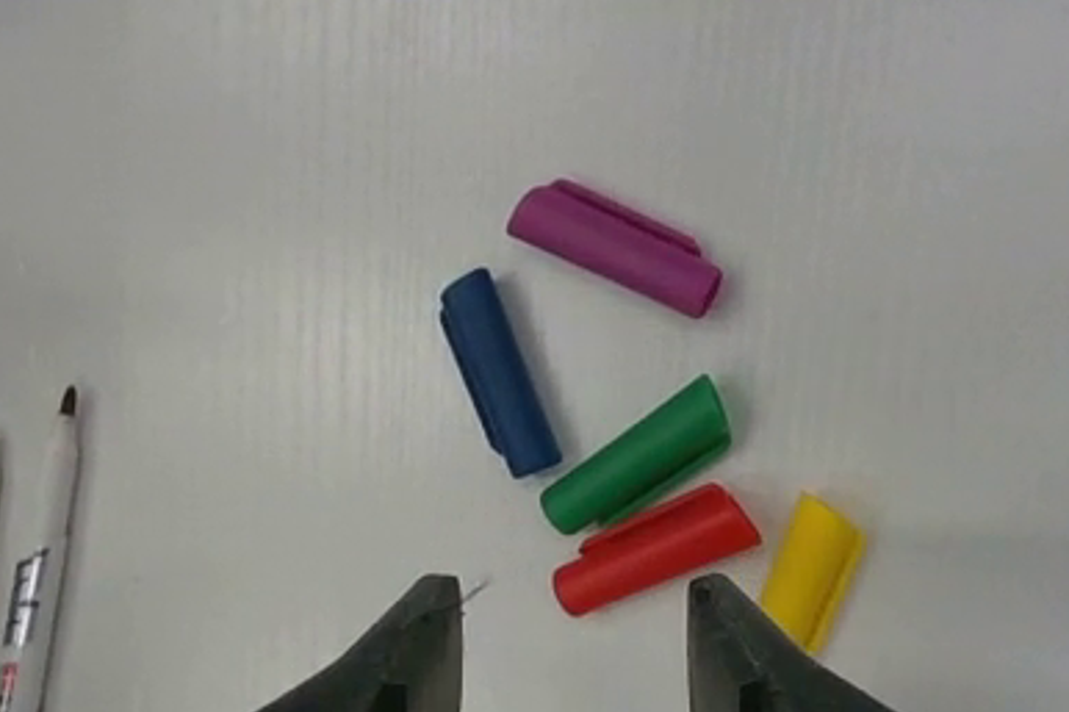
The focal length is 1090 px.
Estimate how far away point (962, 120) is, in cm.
19.5
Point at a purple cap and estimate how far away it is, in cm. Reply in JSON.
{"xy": [616, 247], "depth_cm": 20.7}
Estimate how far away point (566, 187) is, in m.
0.214
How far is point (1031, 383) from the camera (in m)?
0.196
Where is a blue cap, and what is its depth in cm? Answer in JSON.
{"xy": [491, 372], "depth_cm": 21.6}
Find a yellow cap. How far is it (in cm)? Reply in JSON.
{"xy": [810, 572], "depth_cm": 20.3}
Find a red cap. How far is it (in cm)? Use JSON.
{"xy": [654, 549], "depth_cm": 21.1}
